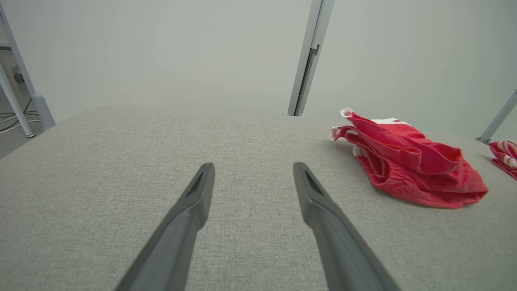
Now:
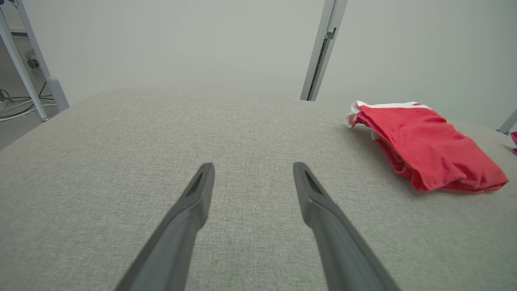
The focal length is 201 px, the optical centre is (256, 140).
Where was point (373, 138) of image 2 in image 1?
[354, 154]
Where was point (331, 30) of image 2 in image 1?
[315, 47]
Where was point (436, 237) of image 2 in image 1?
[415, 256]
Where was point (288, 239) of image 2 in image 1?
[266, 266]
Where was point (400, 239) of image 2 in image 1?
[379, 260]
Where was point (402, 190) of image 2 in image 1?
[382, 208]
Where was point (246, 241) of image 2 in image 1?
[222, 269]
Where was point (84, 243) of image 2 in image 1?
[56, 276]
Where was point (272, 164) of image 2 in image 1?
[252, 185]
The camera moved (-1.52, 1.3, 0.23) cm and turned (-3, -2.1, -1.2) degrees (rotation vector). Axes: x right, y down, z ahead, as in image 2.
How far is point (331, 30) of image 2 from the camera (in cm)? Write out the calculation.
Same point in image 1: (315, 47)
Lens distortion: small
Without the rotation = (315, 47) rotated by (3, 2.1, 1.2) degrees = (327, 34)
Disparity in x = 327 - 331 = -4 px, too small to triangulate
Estimated depth: about 66.8 cm
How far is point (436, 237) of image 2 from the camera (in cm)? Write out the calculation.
Same point in image 1: (415, 256)
Lens distortion: too large to triangulate
Estimated depth: about 18.9 cm
